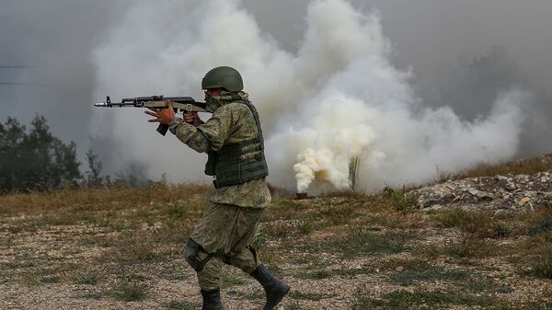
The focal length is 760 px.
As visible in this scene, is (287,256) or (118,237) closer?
(287,256)

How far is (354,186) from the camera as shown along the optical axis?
57.7 ft

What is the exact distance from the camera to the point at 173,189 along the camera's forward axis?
56.1 ft

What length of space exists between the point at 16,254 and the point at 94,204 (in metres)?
5.61

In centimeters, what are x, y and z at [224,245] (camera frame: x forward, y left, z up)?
(580, 40, -69)

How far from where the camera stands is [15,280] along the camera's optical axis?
8117mm

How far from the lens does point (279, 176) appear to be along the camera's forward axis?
19016 mm

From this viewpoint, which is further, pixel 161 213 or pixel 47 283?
pixel 161 213

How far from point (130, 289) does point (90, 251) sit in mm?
2996

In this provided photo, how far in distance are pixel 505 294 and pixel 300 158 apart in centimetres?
1116

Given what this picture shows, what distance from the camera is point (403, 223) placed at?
11.0 meters

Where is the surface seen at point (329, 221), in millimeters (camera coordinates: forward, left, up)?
(11664, -824, -1015)

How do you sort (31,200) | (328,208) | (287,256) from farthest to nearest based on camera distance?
(31,200)
(328,208)
(287,256)

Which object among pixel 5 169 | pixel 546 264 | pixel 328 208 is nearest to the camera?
pixel 546 264

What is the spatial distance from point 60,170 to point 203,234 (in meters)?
21.5

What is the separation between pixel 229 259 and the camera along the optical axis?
6020mm

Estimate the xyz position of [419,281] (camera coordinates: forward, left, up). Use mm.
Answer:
(7566, -1421, -1252)

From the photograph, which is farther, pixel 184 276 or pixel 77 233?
pixel 77 233

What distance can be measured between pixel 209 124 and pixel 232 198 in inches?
23.3

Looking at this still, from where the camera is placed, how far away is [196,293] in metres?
7.22

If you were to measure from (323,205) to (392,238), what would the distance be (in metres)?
4.20

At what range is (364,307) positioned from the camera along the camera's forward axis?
6.55 m

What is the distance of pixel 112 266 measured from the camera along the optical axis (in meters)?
8.68
